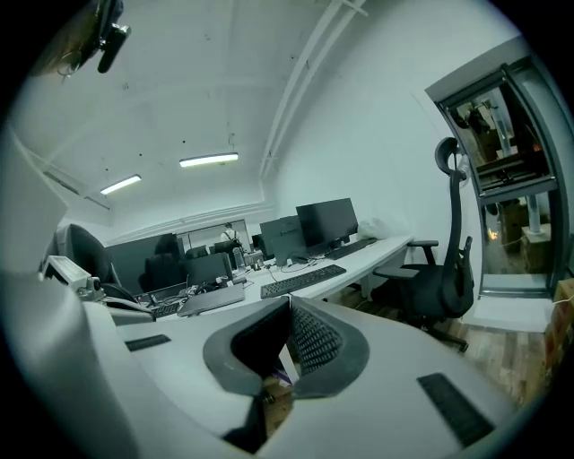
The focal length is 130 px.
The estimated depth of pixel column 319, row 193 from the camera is 206 cm.
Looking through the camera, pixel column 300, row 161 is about 238 cm away.
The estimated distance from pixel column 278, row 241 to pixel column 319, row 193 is 129 cm.
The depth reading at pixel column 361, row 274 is 65 cm.
